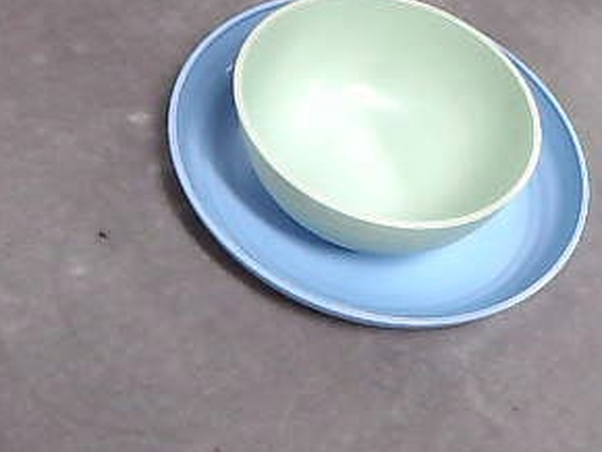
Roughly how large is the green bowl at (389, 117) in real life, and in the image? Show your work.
Real span ≈ 13.3 cm
Opposite edges: (295, 1), (468, 232)
Span in the image = √((468 − 295)² + (232 − 1)²) = 289 px
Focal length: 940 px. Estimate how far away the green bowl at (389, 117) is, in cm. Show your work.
Depth = focal length × real span / span in the image = 940 × 13.3 / 289 = 43.3 cm
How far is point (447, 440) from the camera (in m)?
0.393
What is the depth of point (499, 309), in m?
0.408
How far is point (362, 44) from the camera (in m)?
0.456
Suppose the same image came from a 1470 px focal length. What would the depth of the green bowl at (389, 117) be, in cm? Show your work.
Depth = focal length × real span / span in the image = 1470 × 13.3 / 289 = 67.7 cm
